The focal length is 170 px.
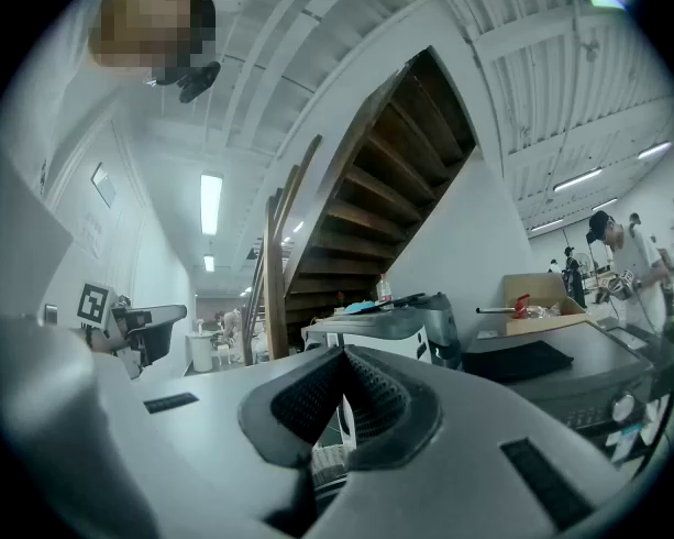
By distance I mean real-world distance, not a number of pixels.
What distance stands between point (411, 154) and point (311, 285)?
1507mm

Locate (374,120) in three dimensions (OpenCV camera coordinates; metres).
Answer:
(0.209, -0.862, 0.747)

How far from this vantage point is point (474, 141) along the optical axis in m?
1.148

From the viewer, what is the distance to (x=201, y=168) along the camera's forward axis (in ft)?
4.024

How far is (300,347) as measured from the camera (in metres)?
1.819

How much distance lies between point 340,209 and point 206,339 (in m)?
3.560

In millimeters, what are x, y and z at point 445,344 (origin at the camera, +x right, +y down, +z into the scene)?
(832, 590, 1082)

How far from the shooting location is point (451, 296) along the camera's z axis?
1.493 metres

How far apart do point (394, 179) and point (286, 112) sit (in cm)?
104.5

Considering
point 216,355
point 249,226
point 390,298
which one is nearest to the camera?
point 390,298

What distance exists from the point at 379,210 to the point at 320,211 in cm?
64.1

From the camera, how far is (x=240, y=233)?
257.1cm

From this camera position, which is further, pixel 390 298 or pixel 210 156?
pixel 210 156

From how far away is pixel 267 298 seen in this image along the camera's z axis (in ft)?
4.687

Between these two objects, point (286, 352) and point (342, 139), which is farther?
point (286, 352)

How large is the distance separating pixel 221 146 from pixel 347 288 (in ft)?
6.023

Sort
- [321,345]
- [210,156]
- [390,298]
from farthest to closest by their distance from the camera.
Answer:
[210,156] → [390,298] → [321,345]

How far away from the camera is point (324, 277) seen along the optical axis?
1.765 m

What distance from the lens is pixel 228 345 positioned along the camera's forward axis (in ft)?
10.616

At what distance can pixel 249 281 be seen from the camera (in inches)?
164.28

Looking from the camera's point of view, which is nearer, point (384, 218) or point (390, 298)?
point (390, 298)

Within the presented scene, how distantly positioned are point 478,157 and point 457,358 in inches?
79.26

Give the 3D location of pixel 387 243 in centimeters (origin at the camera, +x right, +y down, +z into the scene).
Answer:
(59.4, -30.3, 188.6)
